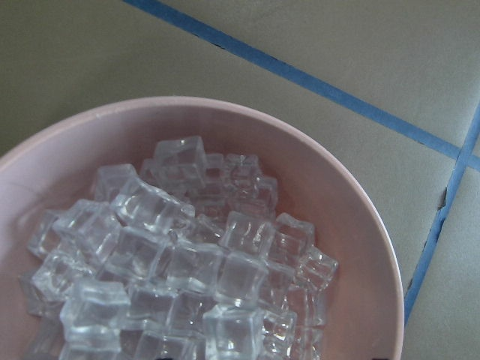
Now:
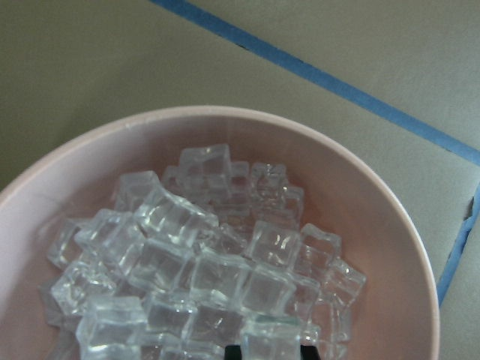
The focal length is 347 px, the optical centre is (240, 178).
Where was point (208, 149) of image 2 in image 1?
[183, 141]
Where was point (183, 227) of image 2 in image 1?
[159, 216]
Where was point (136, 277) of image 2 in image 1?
[113, 265]
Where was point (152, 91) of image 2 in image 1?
[131, 89]
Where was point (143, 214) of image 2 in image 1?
[119, 203]
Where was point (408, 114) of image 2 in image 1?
[380, 108]
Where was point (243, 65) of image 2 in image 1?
[219, 63]
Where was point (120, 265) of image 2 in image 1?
[97, 253]
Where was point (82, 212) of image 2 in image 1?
[61, 204]
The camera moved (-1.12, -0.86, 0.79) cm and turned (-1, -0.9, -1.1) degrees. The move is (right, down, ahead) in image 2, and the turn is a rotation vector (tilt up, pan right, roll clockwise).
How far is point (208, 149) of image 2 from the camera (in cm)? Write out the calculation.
In image 1: (183, 141)
Lens distortion: small
With the camera's turn undone = (183, 141) rotated by (1, 0.9, 1.1) degrees = (189, 134)
Disparity in x = 189 - 208 = -19 px
Pixels from centre = 189 - 240 = -51 px
Depth = (focal length * move right - pixels from centre * move ahead) / disparity = (347 * (-1.12) - (-51) * 0.79) / (-19) = (-388.64 - (-40.29)) / (-19) = -348.35 / (-19) = 18.3 cm
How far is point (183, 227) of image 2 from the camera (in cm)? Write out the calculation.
In image 1: (159, 216)
Lens distortion: small
With the camera's turn undone = (159, 216) rotated by (1, 0.9, 1.1) degrees = (164, 208)
Disparity in x = 164 - 183 = -19 px
Pixels from centre = 164 - 240 = -76 px
Depth = (focal length * move right - pixels from centre * move ahead) / disparity = (347 * (-1.12) - (-76) * 0.79) / (-19) = (-388.64 - (-60.04)) / (-19) = -328.6 / (-19) = 17.3 cm
